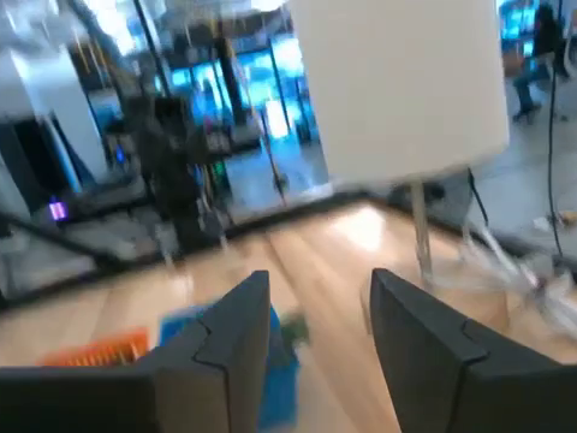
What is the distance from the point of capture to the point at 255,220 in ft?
2.603

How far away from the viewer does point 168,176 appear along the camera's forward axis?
682 mm

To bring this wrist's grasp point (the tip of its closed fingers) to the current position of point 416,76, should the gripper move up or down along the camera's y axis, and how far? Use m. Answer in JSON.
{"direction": "up", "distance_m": 0.116}

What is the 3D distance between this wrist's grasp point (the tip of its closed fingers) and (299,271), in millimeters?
470

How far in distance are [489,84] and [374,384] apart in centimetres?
25.7

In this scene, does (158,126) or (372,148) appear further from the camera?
(158,126)

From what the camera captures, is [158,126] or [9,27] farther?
[9,27]

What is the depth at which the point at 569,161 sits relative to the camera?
10.975ft

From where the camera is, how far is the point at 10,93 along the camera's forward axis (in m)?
4.190

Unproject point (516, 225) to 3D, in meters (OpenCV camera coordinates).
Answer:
(1.461, 0.058, 2.489)

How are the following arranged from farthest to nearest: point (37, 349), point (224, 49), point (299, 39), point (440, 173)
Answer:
point (224, 49)
point (37, 349)
point (299, 39)
point (440, 173)

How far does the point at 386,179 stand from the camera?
29.7 cm

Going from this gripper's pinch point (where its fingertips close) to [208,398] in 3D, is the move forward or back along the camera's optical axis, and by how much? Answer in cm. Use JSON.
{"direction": "back", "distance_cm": 6.3}

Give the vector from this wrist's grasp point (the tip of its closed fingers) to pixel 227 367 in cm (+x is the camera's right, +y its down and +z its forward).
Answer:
(-1.9, 0.3, -5.2)

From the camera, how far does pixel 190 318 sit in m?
0.404

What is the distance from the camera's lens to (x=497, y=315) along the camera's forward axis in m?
0.342

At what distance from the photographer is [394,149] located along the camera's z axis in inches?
11.26

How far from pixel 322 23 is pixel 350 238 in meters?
0.412

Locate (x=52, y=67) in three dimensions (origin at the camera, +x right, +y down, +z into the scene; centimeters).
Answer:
(-258.8, -162.9, 422.7)

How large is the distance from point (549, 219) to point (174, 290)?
8.634 feet

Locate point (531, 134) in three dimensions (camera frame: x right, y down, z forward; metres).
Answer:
(2.723, -0.921, 4.340)

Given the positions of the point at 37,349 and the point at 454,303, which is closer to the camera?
the point at 454,303

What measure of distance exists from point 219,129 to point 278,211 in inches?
10.26

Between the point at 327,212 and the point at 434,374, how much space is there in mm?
736

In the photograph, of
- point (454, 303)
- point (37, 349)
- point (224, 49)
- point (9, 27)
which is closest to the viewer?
point (454, 303)

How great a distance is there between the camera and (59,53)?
4220 millimetres

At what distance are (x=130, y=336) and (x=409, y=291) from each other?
0.375 metres
